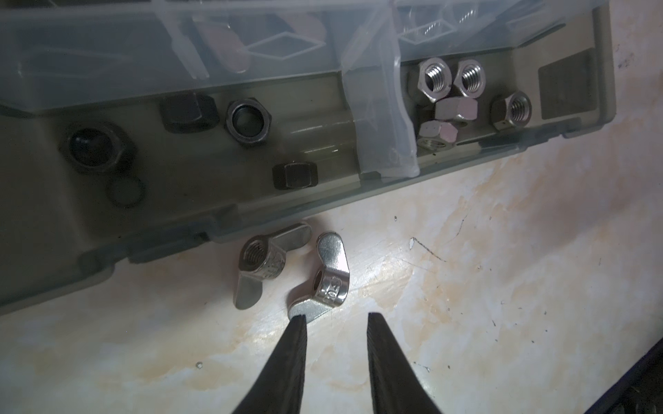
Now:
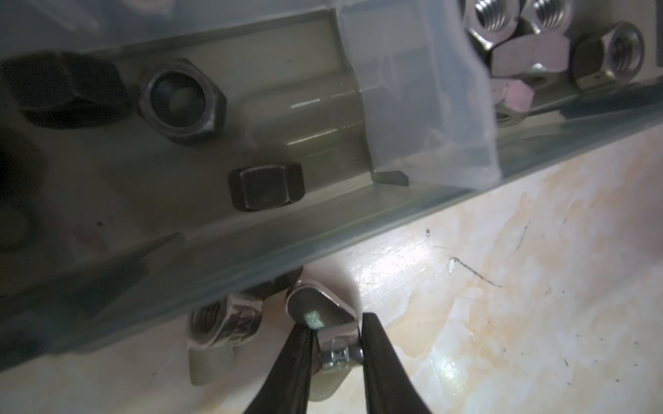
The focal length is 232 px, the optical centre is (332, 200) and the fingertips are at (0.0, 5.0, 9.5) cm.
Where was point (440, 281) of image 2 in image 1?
[403, 254]
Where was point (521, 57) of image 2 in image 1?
[450, 109]
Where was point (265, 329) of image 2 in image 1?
[283, 276]
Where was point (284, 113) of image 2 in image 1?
[302, 133]
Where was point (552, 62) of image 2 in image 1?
[467, 114]
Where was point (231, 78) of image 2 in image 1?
[274, 109]
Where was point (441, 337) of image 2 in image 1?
[404, 295]
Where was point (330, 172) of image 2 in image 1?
[333, 172]
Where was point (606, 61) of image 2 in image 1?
[507, 114]
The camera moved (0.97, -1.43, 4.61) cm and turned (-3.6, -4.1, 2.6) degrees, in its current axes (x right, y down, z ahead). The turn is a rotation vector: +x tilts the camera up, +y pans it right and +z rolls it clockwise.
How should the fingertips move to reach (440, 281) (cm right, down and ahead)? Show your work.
In image 1: (403, 254)
Lens distortion: small
Corrected for the turn = (403, 254) rotated by (3.6, 4.1, -2.6) degrees = (423, 236)
Shift in y = 236 − 281 = -45 px
Pixels from centre = 236 − 200 = 36 px
Depth = (focal length × move down − pixels from centre × move ahead) / shift = (232 × (-1.43) − 36 × 4.61) / (-45) = (-331.76 − 165.96) / (-45) = -497.72 / (-45) = 11.1 cm
Right of the camera ≈ 5.2 cm
Down from the camera ≈ 3.6 cm
Offset = (right, down, depth) − fingertips = (5.2, 3.6, 11.1) − (0.0, 5.0, 9.5) = (5.2, -1.4, 1.6) cm
Would the fingertips close on that exact spot? no
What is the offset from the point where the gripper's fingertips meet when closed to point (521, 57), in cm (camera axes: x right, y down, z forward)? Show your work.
In image 1: (450, 109)
Lens distortion: small
Corrected for the turn = (450, 109) rotated by (3.6, 4.1, -2.6) degrees = (471, 81)
Shift in x = 471 − 521 = -50 px
Pixels from centre = 471 − 332 = 139 px
Depth = (focal length × move right − pixels from centre × move ahead) / shift = (232 × 0.97 − 139 × 4.61) / (-50) = (225.04 − 640.79) / (-50) = -415.75 / (-50) = 8.3 cm
Right of the camera ≈ 6.8 cm
Down from the camera ≈ -4.8 cm
Offset = (right, down, depth) − fingertips = (6.8, -4.8, 8.3) − (0.0, 5.0, 9.5) = (6.8, -9.8, -1.2) cm
Would the fingertips close on that exact spot? no
